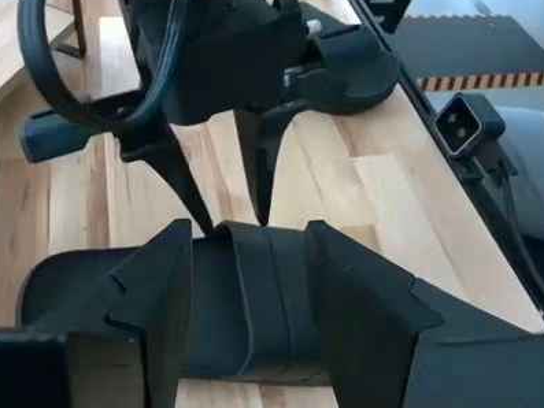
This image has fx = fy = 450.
Query: In the wrist image, what vertical offset does the black slide have from the end effector's pointing axis?
Result: 13.0 centimeters down
